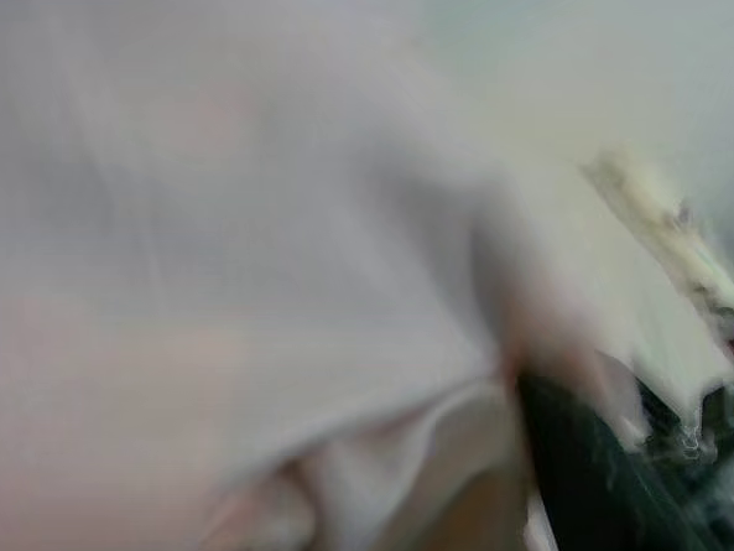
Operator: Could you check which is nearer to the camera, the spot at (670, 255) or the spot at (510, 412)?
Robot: The spot at (510, 412)
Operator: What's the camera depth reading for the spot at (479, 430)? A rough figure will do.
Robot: 9 cm
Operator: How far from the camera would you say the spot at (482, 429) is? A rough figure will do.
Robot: 9 cm
